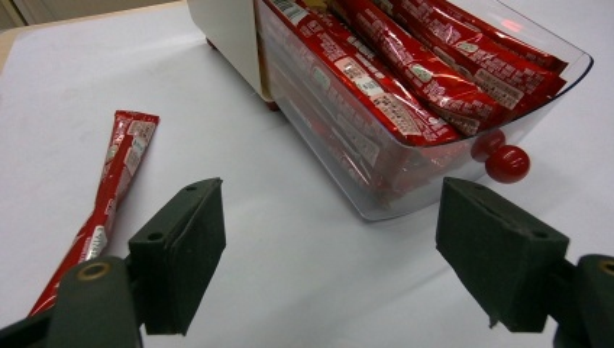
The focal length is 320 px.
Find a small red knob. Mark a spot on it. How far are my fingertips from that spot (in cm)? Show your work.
Where the fingertips would meet: at (333, 195), depth ≈ 11.4 cm
Small red knob: at (509, 163), depth ≈ 13.7 cm
Ahead = object depth - fingertip depth = 13.7 - 11.4 = 2.3 cm
Right of the fingertips ≈ 7.9 cm
Down from the fingertips ≈ -1.2 cm
Straight-line distance = √(ahead² + right² + down²) = √(2.3² + 7.9² + (-1.2)²) = 8.3 cm
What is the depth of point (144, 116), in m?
0.22
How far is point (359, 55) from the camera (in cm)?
17.6
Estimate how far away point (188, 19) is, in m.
0.36
